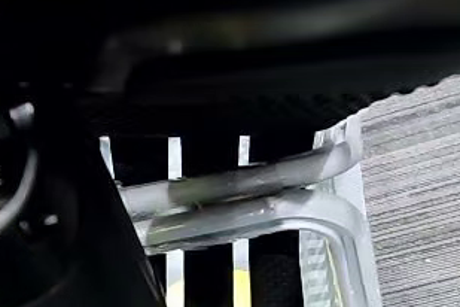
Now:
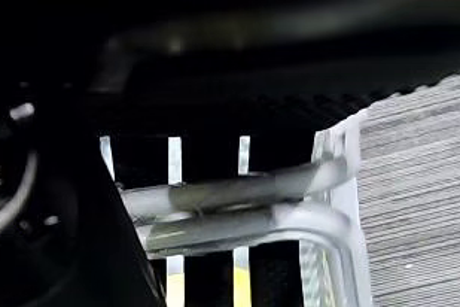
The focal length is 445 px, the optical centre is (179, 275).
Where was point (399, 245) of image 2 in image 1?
[418, 239]
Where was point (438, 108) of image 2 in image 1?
[453, 100]
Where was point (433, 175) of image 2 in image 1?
[451, 167]
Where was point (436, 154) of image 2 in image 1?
[453, 146]
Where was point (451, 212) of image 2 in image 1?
out of view
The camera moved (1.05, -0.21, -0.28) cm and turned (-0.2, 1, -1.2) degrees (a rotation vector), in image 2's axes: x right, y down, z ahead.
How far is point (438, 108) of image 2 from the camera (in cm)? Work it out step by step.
In image 1: (453, 100)
Lens distortion: small
With the camera's turn undone = (453, 100) rotated by (0.2, -1, 1.2) degrees = (446, 106)
Shift in x = 446 - 438 = 8 px, too small to triangulate
Depth by eye ~ 70.4 cm
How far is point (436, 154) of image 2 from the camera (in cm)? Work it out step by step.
In image 1: (453, 146)
Lens distortion: small
With the camera's turn undone = (453, 146) rotated by (0.2, -1, 1.2) degrees = (445, 151)
Shift in x = 445 - 436 = 9 px, too small to triangulate
Depth by eye ~ 67.7 cm
